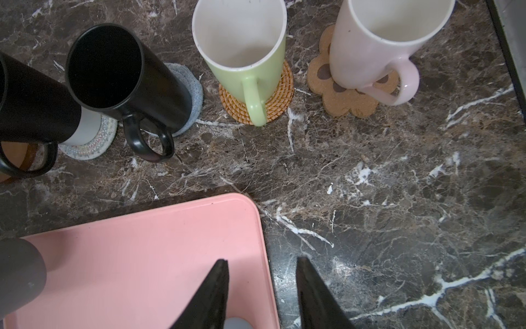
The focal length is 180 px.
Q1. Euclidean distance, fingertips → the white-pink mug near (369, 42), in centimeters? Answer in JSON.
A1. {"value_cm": 17.6}

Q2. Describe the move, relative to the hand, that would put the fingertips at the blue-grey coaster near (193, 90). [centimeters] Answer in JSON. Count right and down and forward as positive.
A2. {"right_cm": -10.1, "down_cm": -5.7, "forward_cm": 21.8}

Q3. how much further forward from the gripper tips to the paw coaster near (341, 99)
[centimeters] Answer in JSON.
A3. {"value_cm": 19.5}

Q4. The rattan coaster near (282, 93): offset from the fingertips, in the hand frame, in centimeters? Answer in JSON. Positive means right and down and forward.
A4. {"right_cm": 2.6, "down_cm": -5.4, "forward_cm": 20.7}

